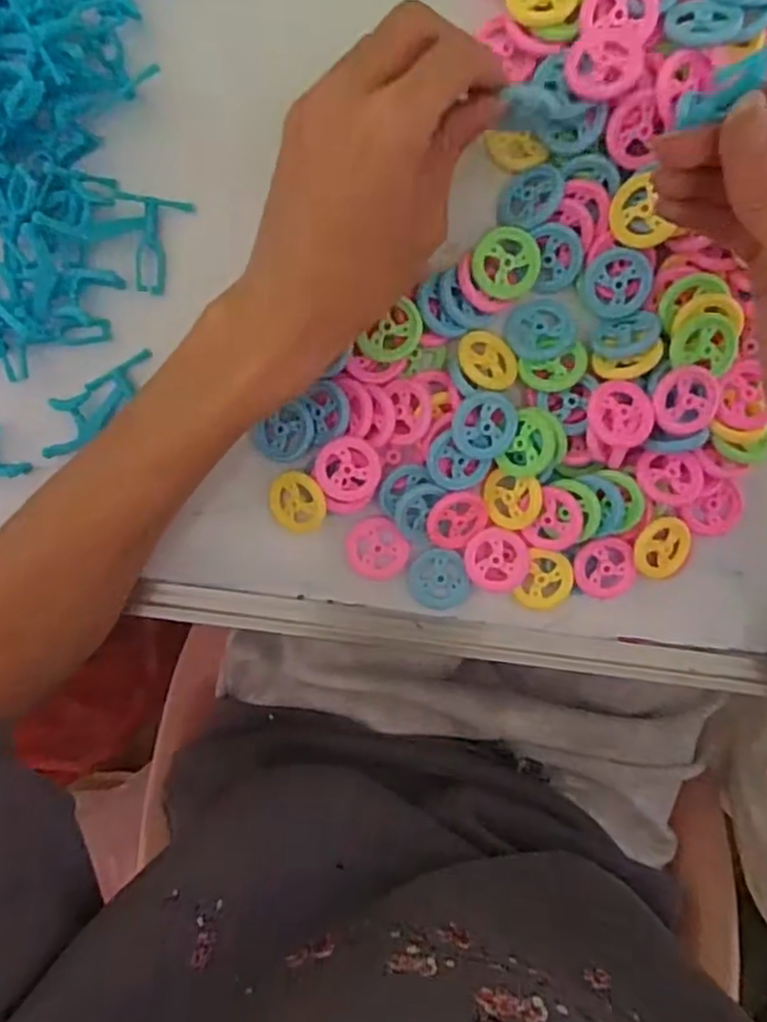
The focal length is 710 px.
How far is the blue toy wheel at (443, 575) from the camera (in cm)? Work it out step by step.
Opposite edges: (406, 581), (470, 581)
Physical span ≈ 3.0 cm
Span in the image = 470 - 406 = 64 px
Distance from the camera = focal length · physical span / span in the image = 710 · 3.0 / 64 = 33.3 cm
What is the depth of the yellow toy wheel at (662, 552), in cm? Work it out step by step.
Opposite edges: (661, 516), (661, 580)
Physical span ≈ 3.0 cm
Span in the image = 580 - 516 = 64 px
Distance from the camera = focal length · physical span / span in the image = 710 · 3.0 / 64 = 33.3 cm
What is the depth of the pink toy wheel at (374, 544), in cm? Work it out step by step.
Opposite edges: (345, 548), (410, 548)
Physical span ≈ 3.1 cm
Span in the image = 410 - 345 = 65 px
Distance from the camera = focal length · physical span / span in the image = 710 · 3.1 / 65 = 33.9 cm
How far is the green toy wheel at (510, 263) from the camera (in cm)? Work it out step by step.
Opposite edges: (505, 226), (505, 301)
Physical span ≈ 3.3 cm
Span in the image = 301 - 226 = 75 px
Distance from the camera = focal length · physical span / span in the image = 710 · 3.3 / 75 = 31.2 cm
